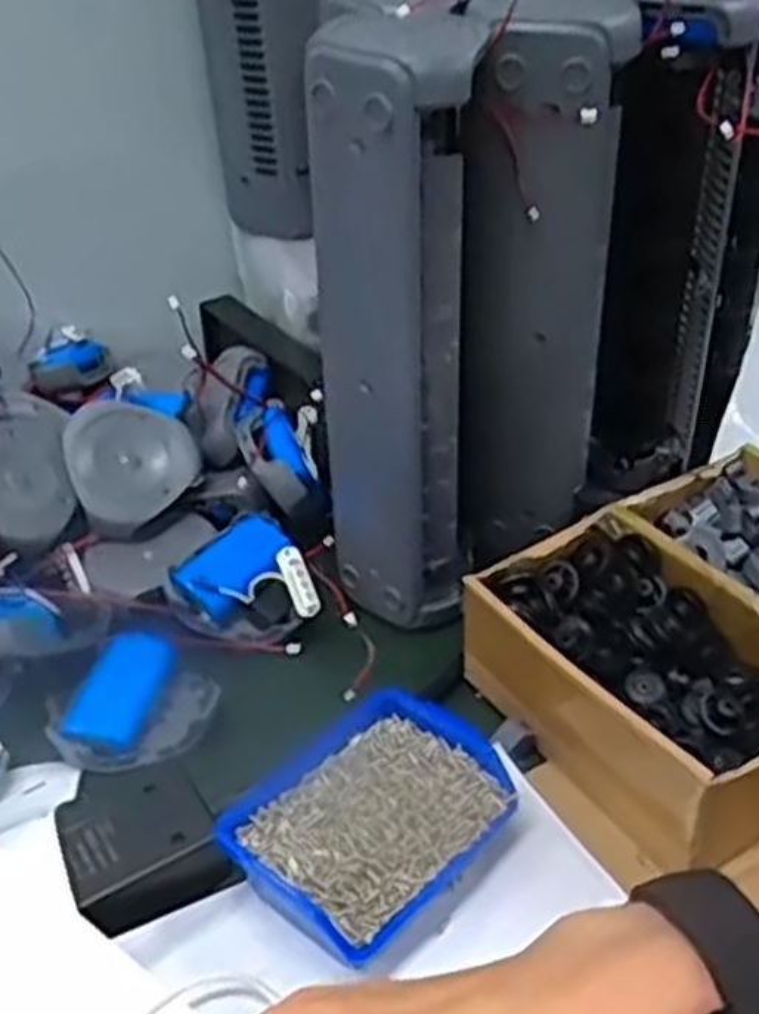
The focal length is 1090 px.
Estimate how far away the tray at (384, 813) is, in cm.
47.4
